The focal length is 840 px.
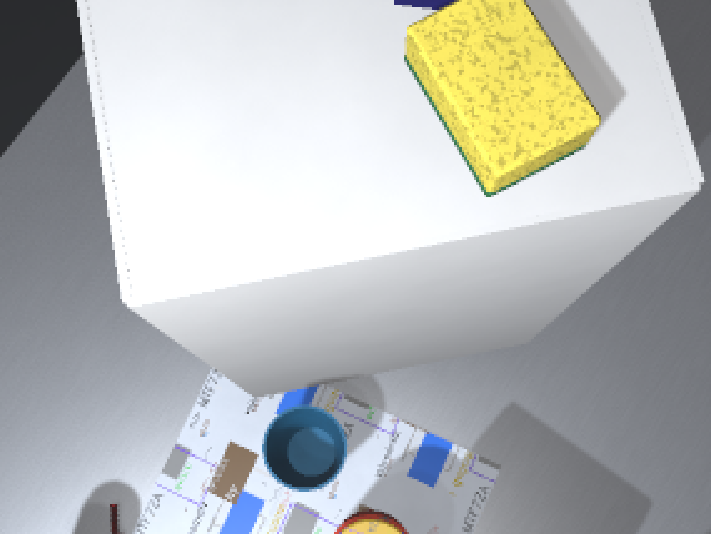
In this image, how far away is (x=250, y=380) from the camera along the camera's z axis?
76.5cm

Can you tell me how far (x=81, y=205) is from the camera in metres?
0.96

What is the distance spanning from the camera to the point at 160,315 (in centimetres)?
46.0

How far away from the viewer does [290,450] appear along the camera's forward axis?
880mm

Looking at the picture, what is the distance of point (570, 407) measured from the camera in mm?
892

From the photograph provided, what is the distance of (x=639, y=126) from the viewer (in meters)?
0.45

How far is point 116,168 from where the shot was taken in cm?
44.9

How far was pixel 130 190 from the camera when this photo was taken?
0.45 m
